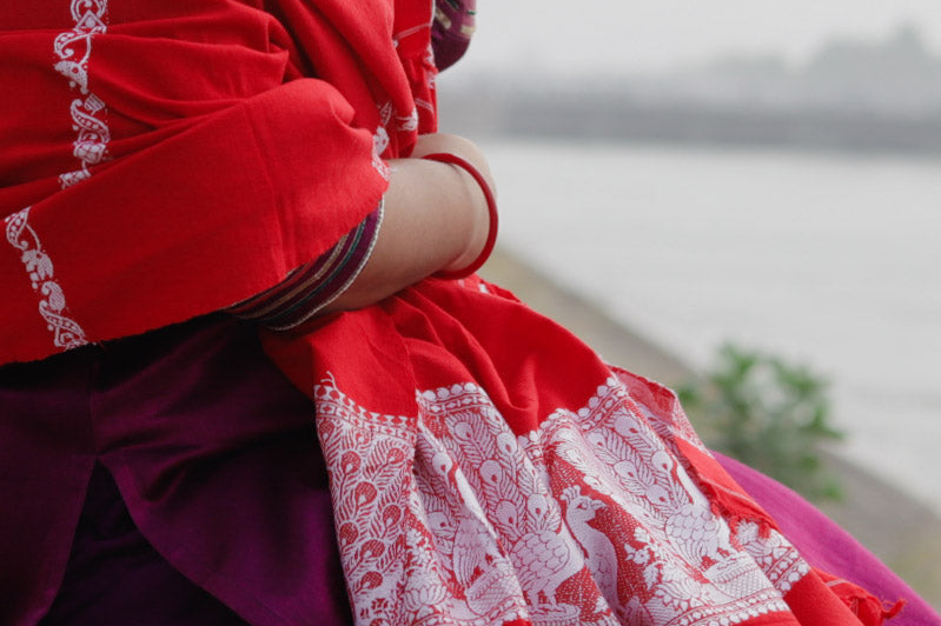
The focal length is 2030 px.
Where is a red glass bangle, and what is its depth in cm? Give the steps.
Position in the image: (491, 214)
Opposite edges: (466, 158), (477, 270)
Size in pixels = sqrt((477 - 466)^2 + (270 - 158)^2) = 113 px
Real size ≈ 6.5 cm
Distance = focal length * real size / size in pixels = 2030 * 6.5 / 113 = 116.8 cm
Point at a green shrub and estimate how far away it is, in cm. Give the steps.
Position in the image: (767, 417)
Opposite edges: (709, 370), (842, 494)
Size in pixels = sqrt((842 - 709)^2 + (494 - 370)^2) = 182 px
Real size ≈ 25.6 cm
Distance = focal length * real size / size in pixels = 2030 * 25.6 / 182 = 285.5 cm
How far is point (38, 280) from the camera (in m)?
1.073
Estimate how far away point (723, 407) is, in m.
2.912
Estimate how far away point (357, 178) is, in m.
1.074
